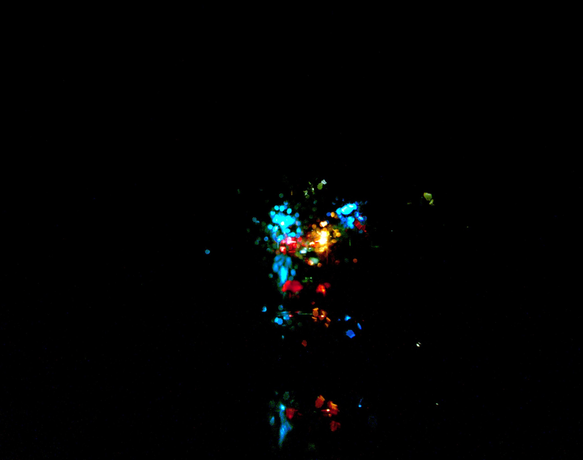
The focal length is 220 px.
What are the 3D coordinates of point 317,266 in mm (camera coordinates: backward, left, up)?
(-9079, -933, -1545)

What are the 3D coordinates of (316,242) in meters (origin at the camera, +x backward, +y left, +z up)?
(-9.24, -0.88, -0.58)

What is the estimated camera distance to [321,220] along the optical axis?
1621 inches

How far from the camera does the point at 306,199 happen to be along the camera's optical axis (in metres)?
41.6

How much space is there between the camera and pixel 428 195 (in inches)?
257

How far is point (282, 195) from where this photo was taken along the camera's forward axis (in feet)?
139

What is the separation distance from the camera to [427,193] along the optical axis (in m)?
6.45

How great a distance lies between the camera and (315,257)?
917 centimetres

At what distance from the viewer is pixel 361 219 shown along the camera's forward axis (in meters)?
46.7

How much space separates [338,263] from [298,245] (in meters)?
1.85

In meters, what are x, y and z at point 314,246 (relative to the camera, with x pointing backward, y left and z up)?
(-9.17, -0.81, -0.73)

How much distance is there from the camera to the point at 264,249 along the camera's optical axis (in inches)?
702

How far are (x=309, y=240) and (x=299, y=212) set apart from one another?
32.8 meters

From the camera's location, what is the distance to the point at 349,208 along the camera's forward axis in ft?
132

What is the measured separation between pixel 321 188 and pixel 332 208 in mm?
4483
